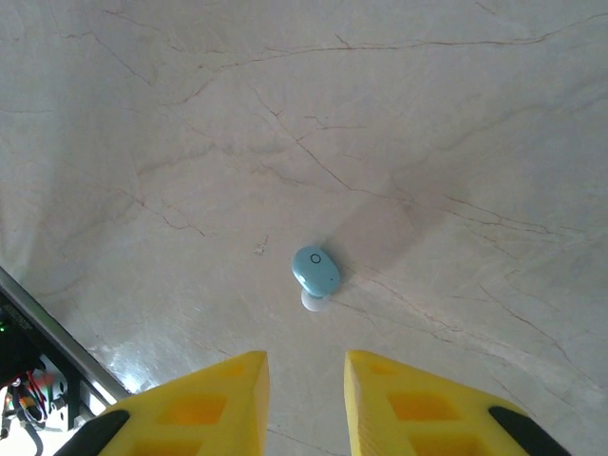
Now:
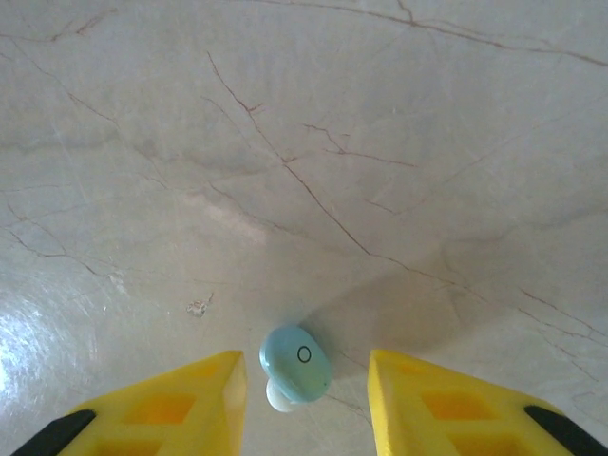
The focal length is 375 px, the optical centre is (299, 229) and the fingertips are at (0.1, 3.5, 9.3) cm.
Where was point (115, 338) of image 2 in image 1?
[215, 280]
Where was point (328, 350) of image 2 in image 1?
[338, 265]
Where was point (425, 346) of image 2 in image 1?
[396, 251]
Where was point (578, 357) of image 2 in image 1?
[497, 241]
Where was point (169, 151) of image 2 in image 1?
[239, 148]
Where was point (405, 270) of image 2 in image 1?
[373, 196]
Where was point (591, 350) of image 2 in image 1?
[504, 233]
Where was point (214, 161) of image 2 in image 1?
[262, 149]
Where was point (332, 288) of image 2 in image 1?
[332, 217]
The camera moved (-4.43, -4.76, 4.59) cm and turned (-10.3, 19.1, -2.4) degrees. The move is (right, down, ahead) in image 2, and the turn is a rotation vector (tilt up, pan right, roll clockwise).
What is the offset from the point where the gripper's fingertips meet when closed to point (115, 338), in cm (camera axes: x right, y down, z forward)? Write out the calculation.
Match in image 1: (215, 280)
Lens distortion: small
Corrected for the turn = (215, 280) rotated by (10.3, -19.1, 2.4) degrees = (67, 207)
Shift in y = 207 − 338 = -131 px
Pixels from centre = 207 − 229 = -22 px
Depth = (focal length × move down − pixels from centre × move ahead) / shift = (375 × (-4.76) − (-22) × 4.59) / (-131) = (-1785 − (-100.98)) / (-131) = -1684.02 / (-131) = 12.9 cm
Right of the camera = (x − centre x) × depth / focal length = (115 − 299) × 12.9 / 375 = -6.3 cm
Down from the camera = (y − centre y) × depth / focal length = (338 − 229) × 12.9 / 375 = 3.7 cm
From the fingertips = (right, down, depth) − fingertips = (-6.3, 3.7, 12.9) − (0.1, 3.5, 9.3) = (-6.4, 0.2, 3.6) cm
Is that point where the fingertips would close? no
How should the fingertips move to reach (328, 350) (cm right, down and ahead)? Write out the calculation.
Match in image 1: (338, 265)
Lens distortion: small
Corrected for the turn = (338, 265) rotated by (10.3, -19.1, 2.4) degrees = (211, 196)
Shift in y = 196 − 350 = -154 px
Pixels from centre = 196 − 229 = -33 px
Depth = (focal length × move down − pixels from centre × move ahead) / shift = (375 × (-4.76) − (-33) × 4.59) / (-154) = (-1785 − (-151.47)) / (-154) = -1633.53 / (-154) = 10.6 cm
Right of the camera = (x − centre x) × depth / focal length = (328 − 299) × 10.6 / 375 = 0.8 cm
Down from the camera = (y − centre y) × depth / focal length = (350 − 229) × 10.6 / 375 = 3.4 cm
From the fingertips = (right, down, depth) − fingertips = (0.8, 3.4, 10.6) − (0.1, 3.5, 9.3) = (0.7, -0.1, 1.3) cm
Is that point where the fingertips would close? maybe
